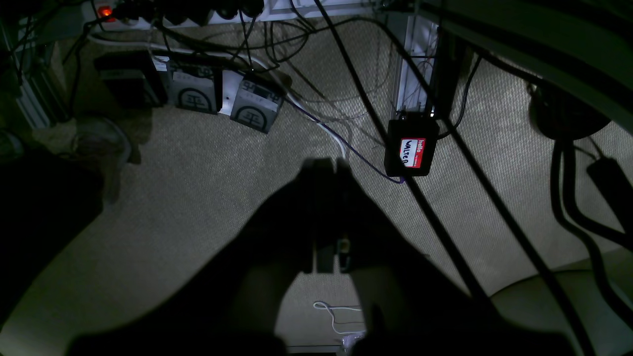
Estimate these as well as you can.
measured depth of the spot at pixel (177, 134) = 43.4 cm
